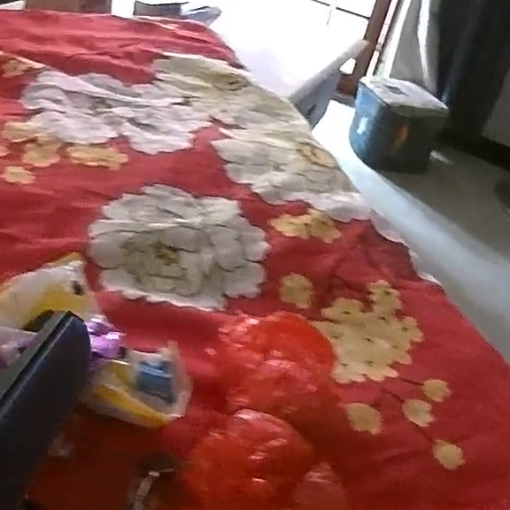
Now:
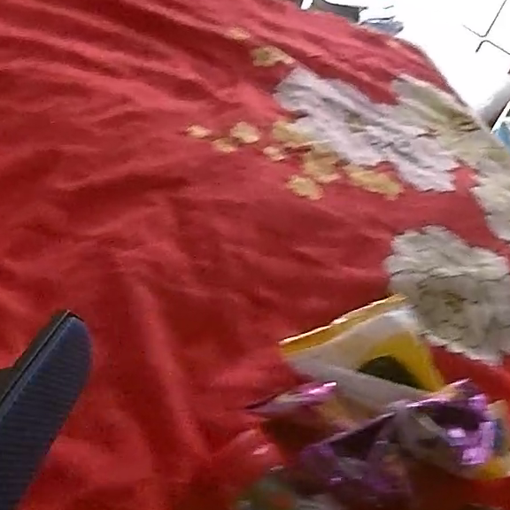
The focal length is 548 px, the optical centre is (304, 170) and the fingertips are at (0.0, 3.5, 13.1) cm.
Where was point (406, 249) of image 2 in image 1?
[119, 212]
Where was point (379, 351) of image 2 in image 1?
[40, 307]
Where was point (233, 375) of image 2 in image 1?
out of view
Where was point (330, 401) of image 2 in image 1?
out of view
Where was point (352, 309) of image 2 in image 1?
[24, 273]
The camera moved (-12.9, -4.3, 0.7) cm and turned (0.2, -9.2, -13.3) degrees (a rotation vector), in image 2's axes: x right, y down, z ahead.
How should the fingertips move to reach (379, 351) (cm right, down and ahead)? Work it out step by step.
In image 1: (40, 307)
Lens distortion: too large to triangulate
Estimated depth ≈ 23.5 cm
Right of the camera ≈ 3.3 cm
Down from the camera ≈ 8.1 cm
Offset = (right, down, depth) - fingertips = (3.3, 8.1, 23.5) - (0.0, 3.5, 13.1) = (3.3, 4.6, 10.4) cm
Between the fingers? no
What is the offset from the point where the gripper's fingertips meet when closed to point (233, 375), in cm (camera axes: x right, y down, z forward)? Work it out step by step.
In image 1: out of view, so can't triangulate
Estimated depth ≈ 21.7 cm
Right of the camera ≈ -3.0 cm
Down from the camera ≈ 8.6 cm
Offset = (right, down, depth) - fingertips = (-3.0, 8.6, 21.7) - (0.0, 3.5, 13.1) = (-3.0, 5.1, 8.6) cm
Between the fingers? no
